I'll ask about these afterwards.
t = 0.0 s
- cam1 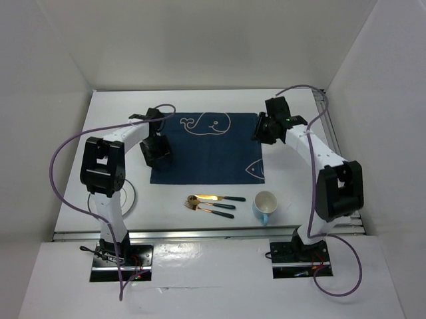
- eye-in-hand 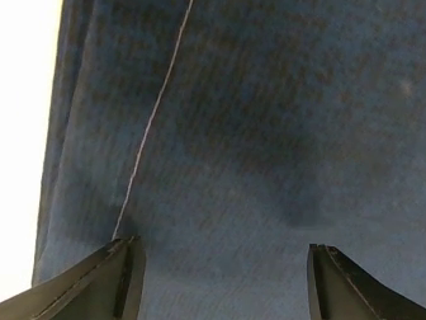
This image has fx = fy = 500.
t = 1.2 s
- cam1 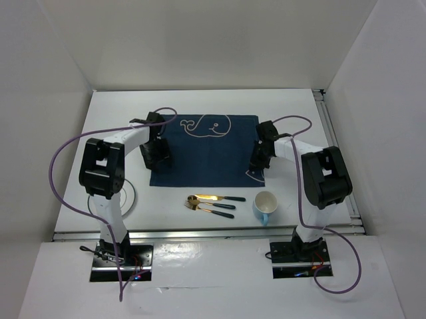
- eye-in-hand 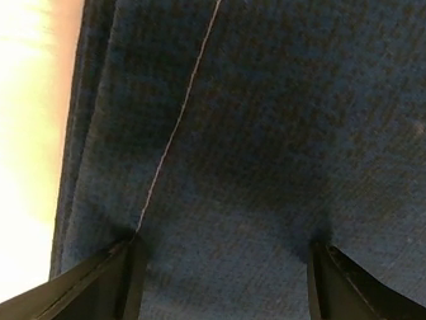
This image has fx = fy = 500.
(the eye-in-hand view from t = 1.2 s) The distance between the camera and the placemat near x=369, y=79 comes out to 11 cm.
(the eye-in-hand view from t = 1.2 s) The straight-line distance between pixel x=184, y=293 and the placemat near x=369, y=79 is 9 cm.
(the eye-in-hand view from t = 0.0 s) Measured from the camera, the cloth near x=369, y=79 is 12 cm away.
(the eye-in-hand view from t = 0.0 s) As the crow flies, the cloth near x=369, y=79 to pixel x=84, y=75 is 7 cm.
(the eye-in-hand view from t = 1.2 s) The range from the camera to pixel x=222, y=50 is 11 cm.
